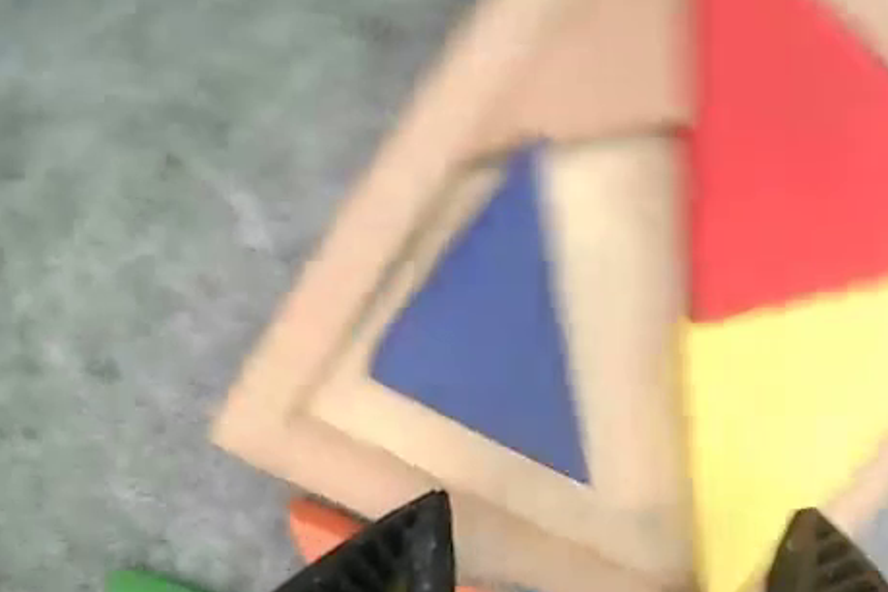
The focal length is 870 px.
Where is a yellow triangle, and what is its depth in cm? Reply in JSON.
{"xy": [798, 397], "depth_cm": 16.6}
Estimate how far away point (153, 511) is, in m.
0.162
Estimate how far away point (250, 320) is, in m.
0.149
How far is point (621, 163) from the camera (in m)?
0.146
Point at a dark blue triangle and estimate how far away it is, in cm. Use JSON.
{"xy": [490, 335], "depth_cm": 15.4}
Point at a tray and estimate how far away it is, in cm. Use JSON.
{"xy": [285, 405], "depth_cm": 14.7}
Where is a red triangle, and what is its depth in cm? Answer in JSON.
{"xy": [817, 151], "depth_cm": 14.3}
